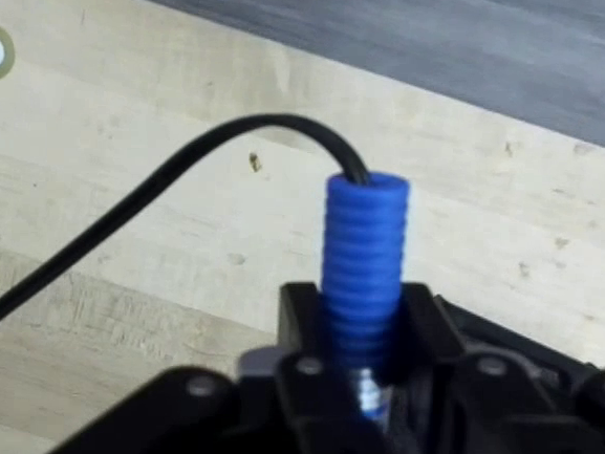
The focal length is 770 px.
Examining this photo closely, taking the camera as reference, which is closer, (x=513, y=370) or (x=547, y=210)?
(x=513, y=370)

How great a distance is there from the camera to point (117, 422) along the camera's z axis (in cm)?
10.8

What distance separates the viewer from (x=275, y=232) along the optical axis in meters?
0.38

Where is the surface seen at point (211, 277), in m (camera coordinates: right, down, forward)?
(-0.046, 0.025, 0.382)

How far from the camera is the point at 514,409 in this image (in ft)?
0.39

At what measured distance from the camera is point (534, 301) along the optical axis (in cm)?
39.4

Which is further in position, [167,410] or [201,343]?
[201,343]

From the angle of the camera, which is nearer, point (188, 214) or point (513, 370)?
point (513, 370)

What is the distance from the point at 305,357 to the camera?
0.13m

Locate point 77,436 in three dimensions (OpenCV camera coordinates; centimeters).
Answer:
(-3.2, 3.0, 10.4)

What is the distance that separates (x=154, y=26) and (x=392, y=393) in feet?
0.82

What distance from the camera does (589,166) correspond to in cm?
38.4

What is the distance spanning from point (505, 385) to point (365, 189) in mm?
48

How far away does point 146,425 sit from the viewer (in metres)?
0.11

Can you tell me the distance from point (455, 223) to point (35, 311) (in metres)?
0.21

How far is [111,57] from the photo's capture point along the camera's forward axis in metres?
0.36

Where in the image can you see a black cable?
(29,287)
